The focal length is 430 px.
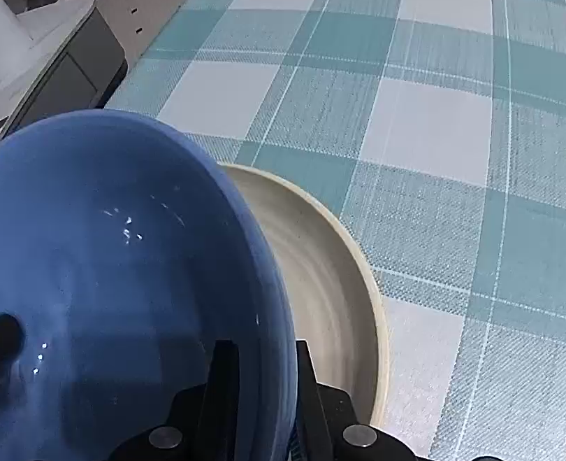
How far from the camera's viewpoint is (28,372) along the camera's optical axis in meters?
0.154

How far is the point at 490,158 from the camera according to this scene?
0.229m

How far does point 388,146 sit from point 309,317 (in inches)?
4.62

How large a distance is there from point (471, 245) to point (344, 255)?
8.1cm

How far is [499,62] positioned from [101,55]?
64.9 cm

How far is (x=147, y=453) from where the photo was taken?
6.7 centimetres

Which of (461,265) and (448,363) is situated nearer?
(448,363)

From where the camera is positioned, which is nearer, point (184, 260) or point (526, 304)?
point (184, 260)

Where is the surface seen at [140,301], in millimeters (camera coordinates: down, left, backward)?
(28, 55, -159)

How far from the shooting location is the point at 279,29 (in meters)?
0.317

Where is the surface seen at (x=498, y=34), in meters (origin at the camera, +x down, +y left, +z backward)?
(-0.151, -0.167, -0.275)

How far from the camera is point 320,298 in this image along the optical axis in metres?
0.186

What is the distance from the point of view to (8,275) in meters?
0.155

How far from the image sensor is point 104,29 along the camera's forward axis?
659 millimetres

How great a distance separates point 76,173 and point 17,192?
0.029 m

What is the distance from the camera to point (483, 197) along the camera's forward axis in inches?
8.62

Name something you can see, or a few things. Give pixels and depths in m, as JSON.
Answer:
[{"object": "teal checked table", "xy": [553, 116], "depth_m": 0.233}, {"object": "beige plate", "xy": [330, 297], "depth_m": 0.182}]

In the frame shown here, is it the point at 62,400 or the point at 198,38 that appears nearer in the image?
the point at 62,400
